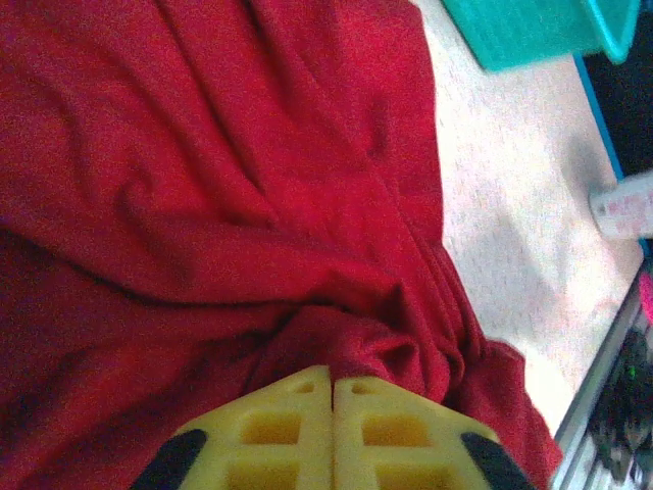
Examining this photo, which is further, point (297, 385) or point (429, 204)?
point (429, 204)

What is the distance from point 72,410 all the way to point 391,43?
0.904 feet

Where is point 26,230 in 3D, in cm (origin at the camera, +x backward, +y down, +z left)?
(-13.4, -0.5, 10.2)

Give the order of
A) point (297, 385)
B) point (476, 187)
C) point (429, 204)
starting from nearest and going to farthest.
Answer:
point (297, 385), point (429, 204), point (476, 187)

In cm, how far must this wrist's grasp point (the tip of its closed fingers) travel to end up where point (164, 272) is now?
8.6

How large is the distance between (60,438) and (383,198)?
0.165m

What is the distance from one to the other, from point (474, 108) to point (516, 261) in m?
0.146

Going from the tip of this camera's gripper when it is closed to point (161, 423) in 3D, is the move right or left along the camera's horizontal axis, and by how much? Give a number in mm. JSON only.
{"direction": "left", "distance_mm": 61}

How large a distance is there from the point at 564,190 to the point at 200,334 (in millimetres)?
457

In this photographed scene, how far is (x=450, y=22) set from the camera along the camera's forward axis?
0.368 metres

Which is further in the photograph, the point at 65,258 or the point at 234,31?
the point at 234,31

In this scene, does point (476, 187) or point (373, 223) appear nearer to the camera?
point (373, 223)

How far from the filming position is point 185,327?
0.155 m

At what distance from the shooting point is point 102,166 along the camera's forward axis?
0.150 m

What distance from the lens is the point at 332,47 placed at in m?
0.234

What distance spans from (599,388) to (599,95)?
460mm

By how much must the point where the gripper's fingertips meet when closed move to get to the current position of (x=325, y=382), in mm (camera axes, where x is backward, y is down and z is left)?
(12, -6, 1)

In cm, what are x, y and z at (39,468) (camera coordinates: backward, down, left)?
(-12.3, 7.0, 8.9)

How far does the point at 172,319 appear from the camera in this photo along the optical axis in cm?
15.3

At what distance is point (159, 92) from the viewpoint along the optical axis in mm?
158

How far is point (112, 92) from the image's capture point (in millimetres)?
152

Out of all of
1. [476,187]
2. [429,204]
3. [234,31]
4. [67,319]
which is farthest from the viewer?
[476,187]

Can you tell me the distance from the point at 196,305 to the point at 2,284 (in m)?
0.063

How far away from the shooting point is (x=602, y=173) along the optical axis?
551mm

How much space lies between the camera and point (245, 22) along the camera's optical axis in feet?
0.637

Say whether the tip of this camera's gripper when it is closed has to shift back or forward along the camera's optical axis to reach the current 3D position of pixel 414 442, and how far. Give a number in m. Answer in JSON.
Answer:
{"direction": "back", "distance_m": 0.024}

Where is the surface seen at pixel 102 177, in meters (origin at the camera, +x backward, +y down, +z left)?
(-0.150, -0.026, 0.085)
